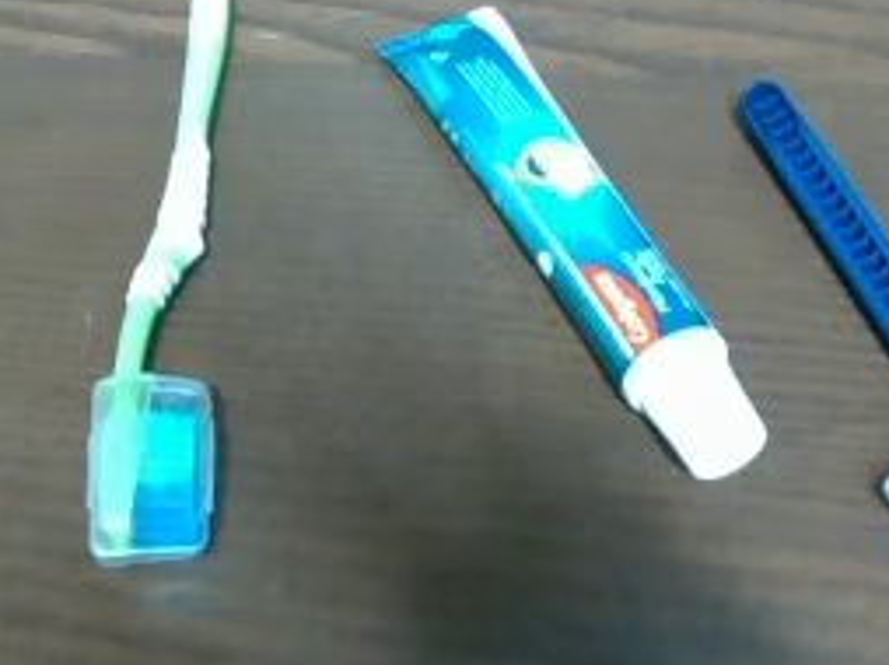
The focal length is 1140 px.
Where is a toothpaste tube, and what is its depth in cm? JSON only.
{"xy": [467, 68], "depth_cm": 27.0}
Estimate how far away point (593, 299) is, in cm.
22.9
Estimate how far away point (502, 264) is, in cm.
25.7
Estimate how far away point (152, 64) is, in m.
0.30
